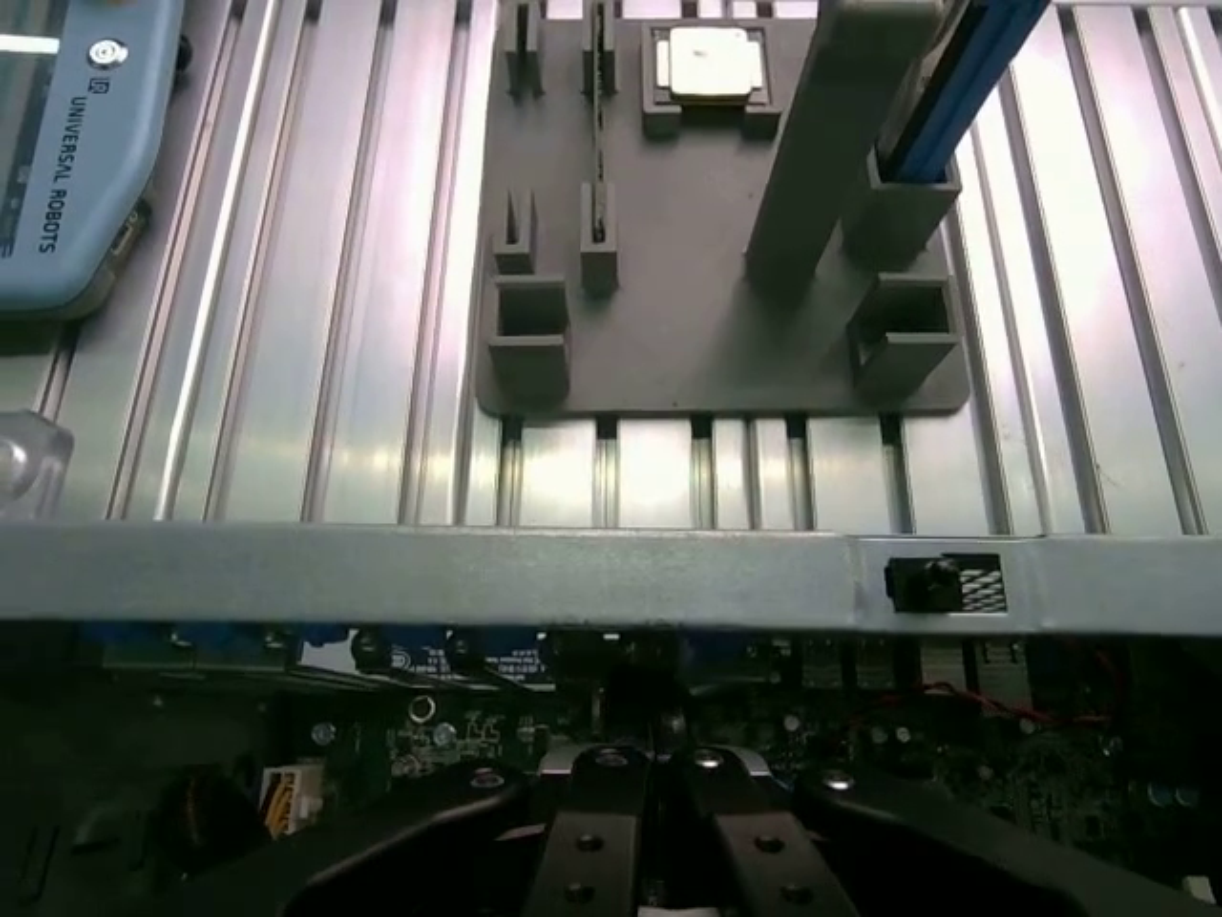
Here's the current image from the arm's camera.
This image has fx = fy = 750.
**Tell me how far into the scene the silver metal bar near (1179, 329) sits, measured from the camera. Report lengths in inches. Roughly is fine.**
around 13 in

